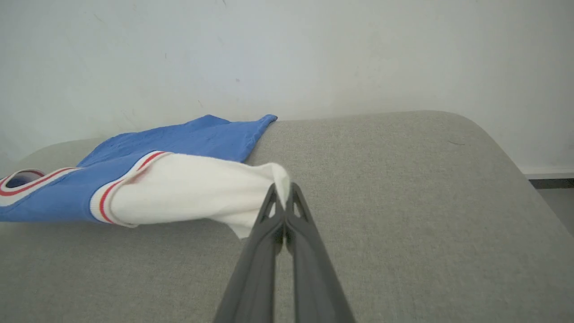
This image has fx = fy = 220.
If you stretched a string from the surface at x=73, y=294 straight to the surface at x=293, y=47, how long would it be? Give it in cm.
51.1 cm
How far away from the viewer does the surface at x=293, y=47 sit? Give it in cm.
45.8 cm
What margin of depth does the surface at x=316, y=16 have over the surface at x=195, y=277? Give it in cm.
18.9 cm
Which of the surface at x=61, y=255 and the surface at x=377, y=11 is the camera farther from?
the surface at x=377, y=11
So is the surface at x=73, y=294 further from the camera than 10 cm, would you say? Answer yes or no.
yes
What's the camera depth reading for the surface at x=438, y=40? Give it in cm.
42.0 cm
